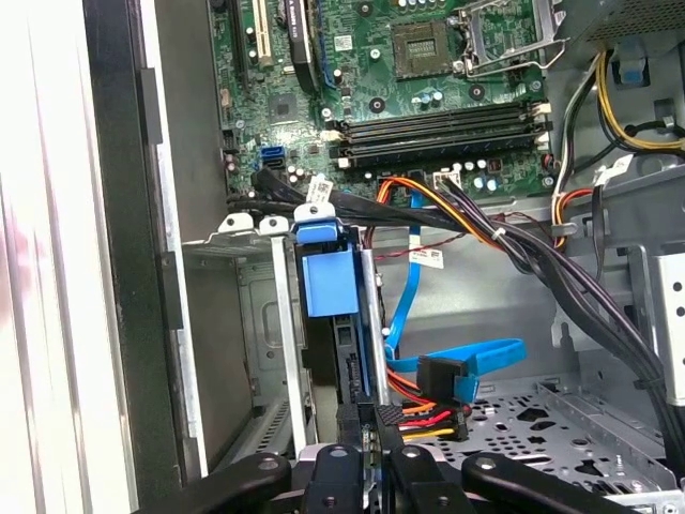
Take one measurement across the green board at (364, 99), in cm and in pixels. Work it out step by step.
True span ≈ 24.1 cm
Edge pixels: (219, 99), (543, 99)
Span in pixels = 543 − 219 = 324 px
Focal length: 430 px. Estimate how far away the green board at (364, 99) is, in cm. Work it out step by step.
Depth = focal length × true span ÷ span in pixels = 430 × 24.1 ÷ 324 = 32.0 cm
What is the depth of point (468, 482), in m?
0.101
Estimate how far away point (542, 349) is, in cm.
32.9
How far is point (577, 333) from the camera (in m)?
0.270
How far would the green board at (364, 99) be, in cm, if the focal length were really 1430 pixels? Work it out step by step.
Depth = focal length × true span ÷ span in pixels = 1430 × 24.1 ÷ 324 = 106.4 cm
